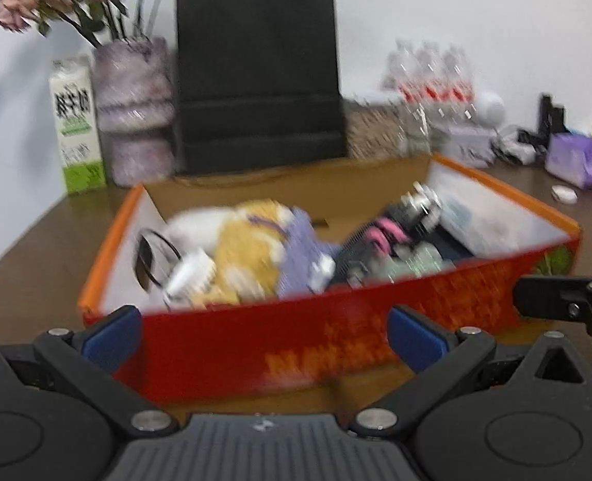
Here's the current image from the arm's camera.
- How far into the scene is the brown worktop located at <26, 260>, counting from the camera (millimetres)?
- 360 millimetres
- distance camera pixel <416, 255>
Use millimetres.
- 243 millimetres
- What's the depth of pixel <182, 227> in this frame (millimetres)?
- 315 millimetres
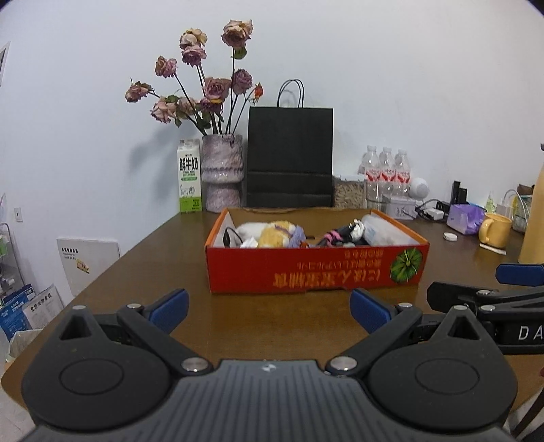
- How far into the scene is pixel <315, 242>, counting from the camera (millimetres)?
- 529 millimetres
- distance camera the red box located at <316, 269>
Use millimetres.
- 326 millimetres
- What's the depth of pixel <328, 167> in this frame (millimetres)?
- 714 millimetres
